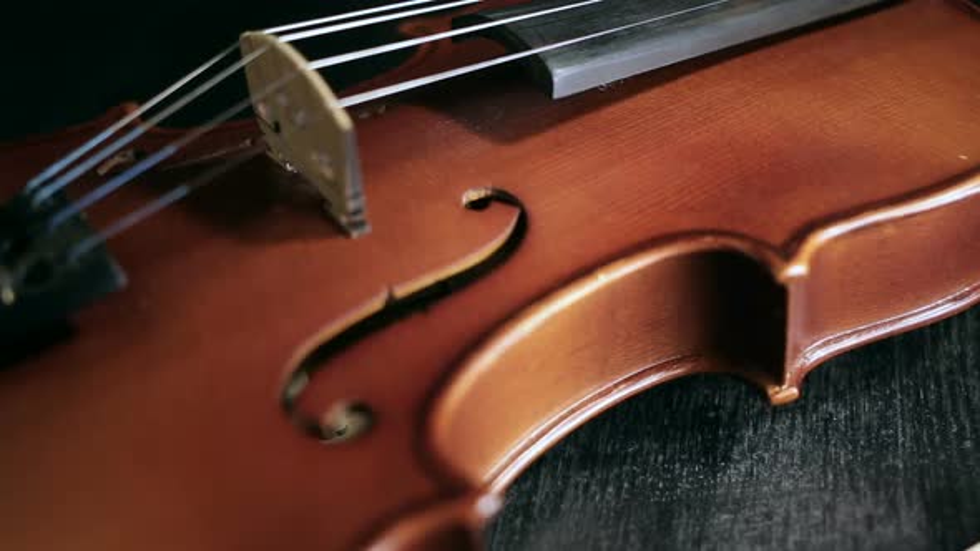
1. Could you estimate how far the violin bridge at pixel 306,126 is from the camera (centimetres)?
23.1 cm
